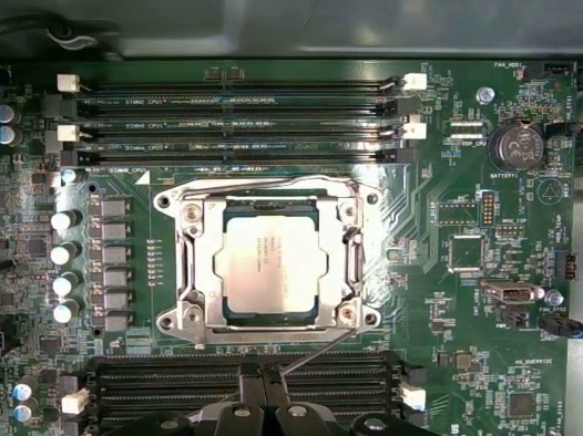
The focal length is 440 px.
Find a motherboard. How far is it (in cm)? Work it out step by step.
Location: (159, 224)
Edge pixels: (228, 60), (229, 394)
Apparent size = sqrt((229 - 228)^2 + (394 - 60)^2) = 334 px
True size ≈ 15.1 cm
Depth = focal length * true size / apparent size = 440 * 15.1 / 334 = 19.9 cm
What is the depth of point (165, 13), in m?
0.15
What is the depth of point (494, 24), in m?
0.16
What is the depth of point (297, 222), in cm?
19.2
